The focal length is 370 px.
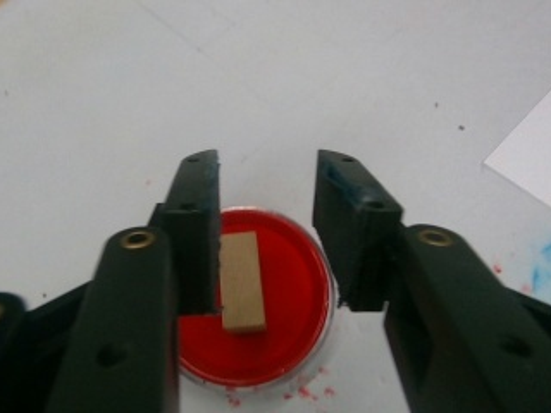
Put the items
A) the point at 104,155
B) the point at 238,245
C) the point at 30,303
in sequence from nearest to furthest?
the point at 238,245 < the point at 30,303 < the point at 104,155

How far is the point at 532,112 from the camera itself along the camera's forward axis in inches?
8.12

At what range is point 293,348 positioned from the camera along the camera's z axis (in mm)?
150

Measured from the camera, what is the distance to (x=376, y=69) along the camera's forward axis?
222 millimetres

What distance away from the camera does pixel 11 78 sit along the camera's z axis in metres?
0.23

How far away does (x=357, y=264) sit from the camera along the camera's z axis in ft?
0.28

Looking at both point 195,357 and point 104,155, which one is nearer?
point 195,357

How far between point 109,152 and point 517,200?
214mm

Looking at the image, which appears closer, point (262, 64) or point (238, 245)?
point (238, 245)

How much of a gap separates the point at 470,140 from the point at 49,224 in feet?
0.74

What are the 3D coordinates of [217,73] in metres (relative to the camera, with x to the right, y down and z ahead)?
(-0.036, -0.082, 0.227)

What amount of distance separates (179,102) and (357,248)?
0.559 feet

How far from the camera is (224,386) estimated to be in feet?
0.47

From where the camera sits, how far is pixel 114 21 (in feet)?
0.82

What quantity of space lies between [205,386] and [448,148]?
16.5cm

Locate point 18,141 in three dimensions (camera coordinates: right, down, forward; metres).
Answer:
(-0.155, -0.039, 0.212)

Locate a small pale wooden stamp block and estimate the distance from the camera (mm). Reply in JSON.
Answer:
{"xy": [241, 281], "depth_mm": 138}

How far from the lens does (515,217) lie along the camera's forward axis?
0.18 metres
